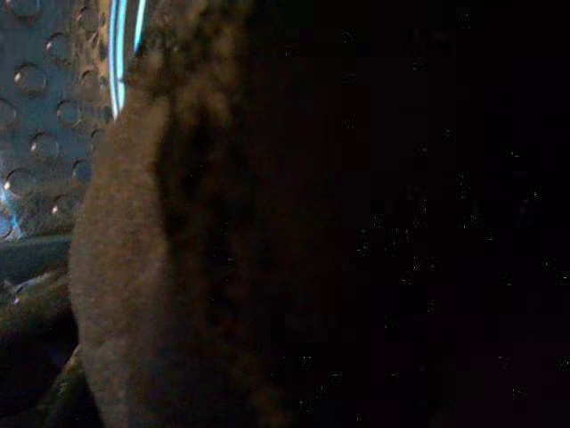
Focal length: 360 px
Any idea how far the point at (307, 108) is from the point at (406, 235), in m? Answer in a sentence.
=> Measured point to point, the point at (307, 108) and the point at (406, 235) are 0.029 m apart.
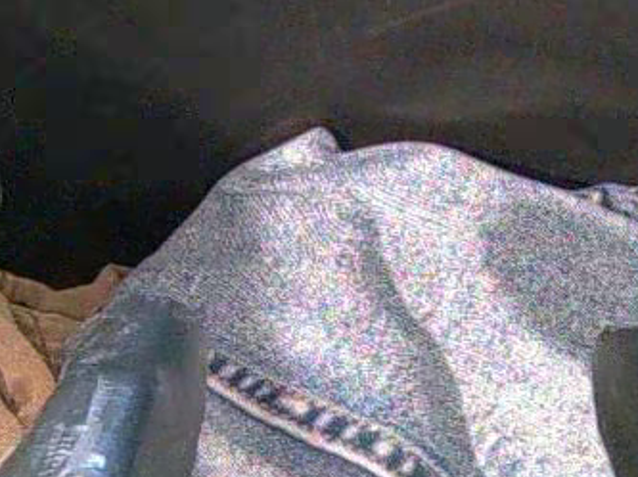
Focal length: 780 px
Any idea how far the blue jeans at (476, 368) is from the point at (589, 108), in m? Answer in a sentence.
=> Measured point to point, the blue jeans at (476, 368) and the point at (589, 108) are 0.077 m apart.
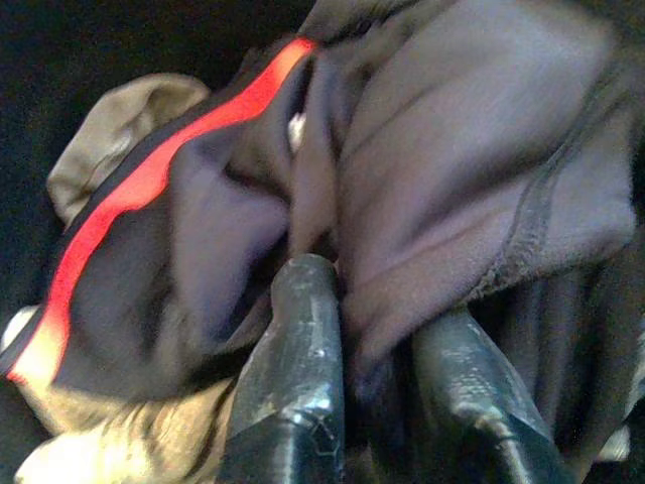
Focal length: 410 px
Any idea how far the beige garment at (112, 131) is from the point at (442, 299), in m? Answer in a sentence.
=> Measured point to point, the beige garment at (112, 131) and the point at (442, 299) are 0.163 m apart.
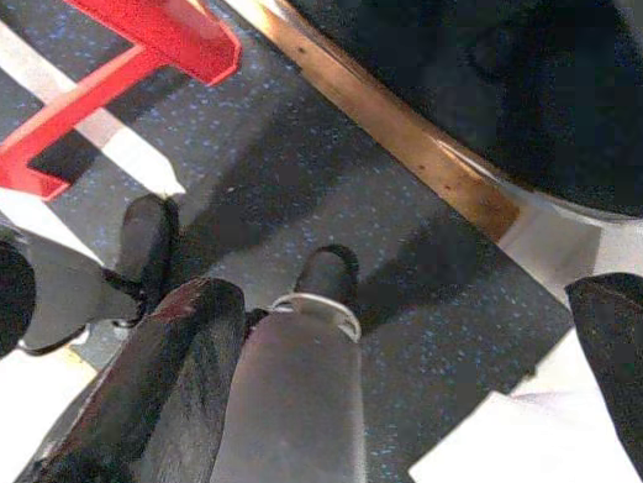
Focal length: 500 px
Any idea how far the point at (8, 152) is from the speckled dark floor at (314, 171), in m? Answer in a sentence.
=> Measured point to point, the point at (8, 152) and the speckled dark floor at (314, 171) are 0.335 m apart.
